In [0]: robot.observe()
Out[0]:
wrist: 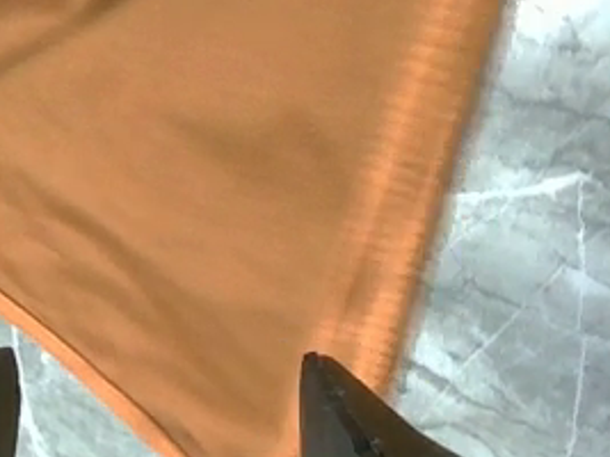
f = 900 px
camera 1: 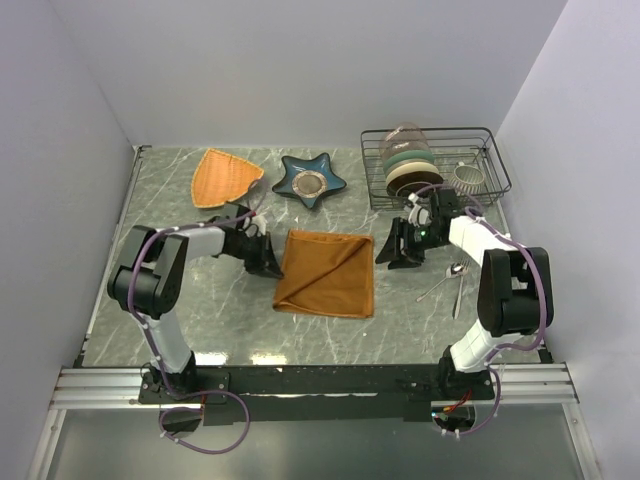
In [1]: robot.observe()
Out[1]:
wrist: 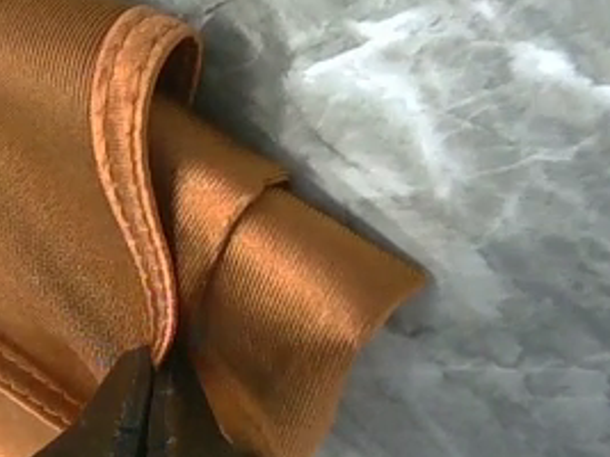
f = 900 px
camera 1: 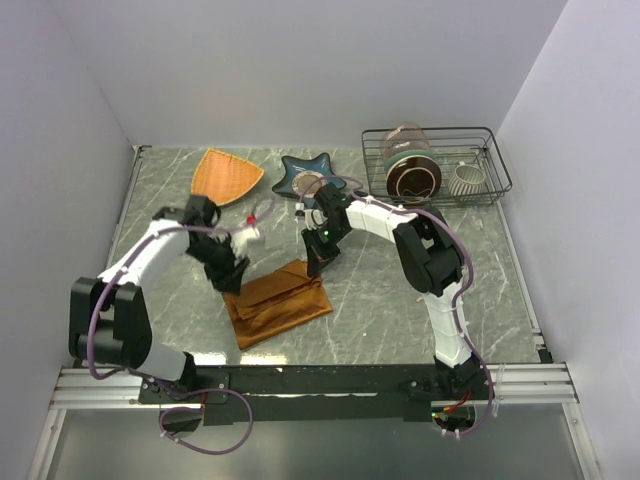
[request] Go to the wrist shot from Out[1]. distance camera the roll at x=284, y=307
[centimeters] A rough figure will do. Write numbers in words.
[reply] twelve centimetres
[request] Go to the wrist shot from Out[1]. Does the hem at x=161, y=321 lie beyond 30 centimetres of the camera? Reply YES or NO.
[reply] NO
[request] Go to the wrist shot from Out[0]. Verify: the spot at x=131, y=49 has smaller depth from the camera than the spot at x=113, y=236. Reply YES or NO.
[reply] YES
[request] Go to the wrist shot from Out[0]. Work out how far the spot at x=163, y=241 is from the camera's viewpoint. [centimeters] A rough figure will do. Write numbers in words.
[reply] twenty-five centimetres
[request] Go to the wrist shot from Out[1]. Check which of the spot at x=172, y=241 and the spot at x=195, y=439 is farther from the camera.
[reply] the spot at x=172, y=241
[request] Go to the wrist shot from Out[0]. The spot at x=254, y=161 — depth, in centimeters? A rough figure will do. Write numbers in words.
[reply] twenty-two centimetres
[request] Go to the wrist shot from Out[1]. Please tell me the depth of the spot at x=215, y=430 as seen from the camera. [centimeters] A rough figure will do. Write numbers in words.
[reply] eleven centimetres
